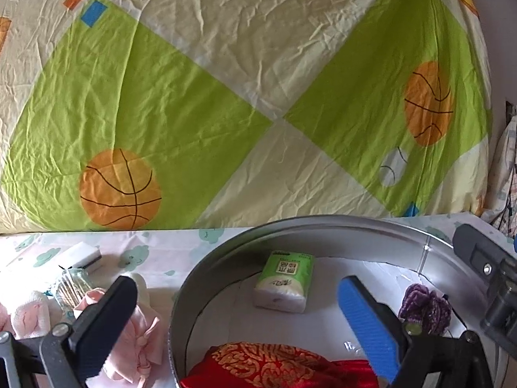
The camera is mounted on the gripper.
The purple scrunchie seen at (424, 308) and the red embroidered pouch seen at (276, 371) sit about 146 millimeters from each other.
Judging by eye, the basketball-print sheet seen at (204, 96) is 291 millimeters from the camera.
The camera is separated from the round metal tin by 155 millimeters.
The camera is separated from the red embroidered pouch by 109 millimeters.
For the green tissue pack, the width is 50 millimeters.
